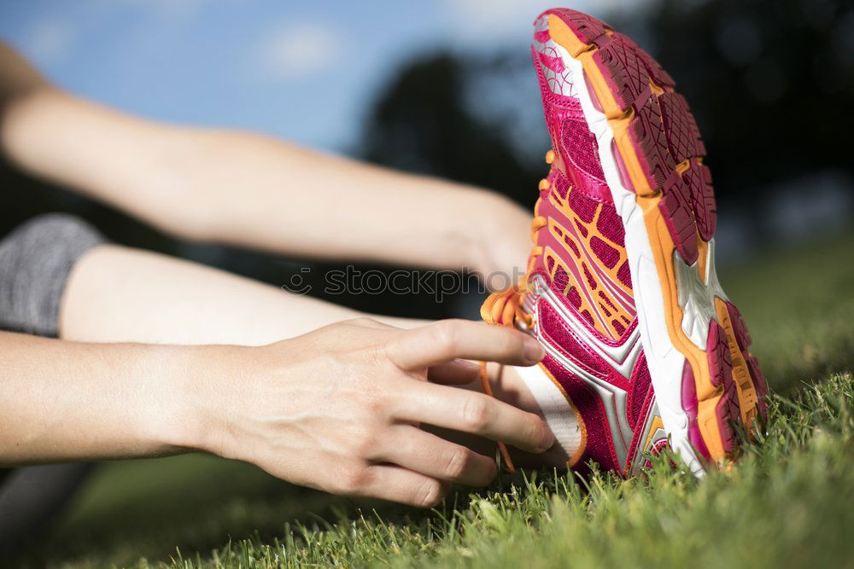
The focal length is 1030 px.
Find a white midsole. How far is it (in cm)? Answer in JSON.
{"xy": [642, 283], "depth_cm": 54.5}
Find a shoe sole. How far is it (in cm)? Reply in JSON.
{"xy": [668, 241], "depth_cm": 53.3}
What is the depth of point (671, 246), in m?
0.534
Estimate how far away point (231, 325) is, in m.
0.617
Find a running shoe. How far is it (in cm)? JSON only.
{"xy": [628, 264], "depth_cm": 55.5}
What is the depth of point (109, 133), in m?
0.823
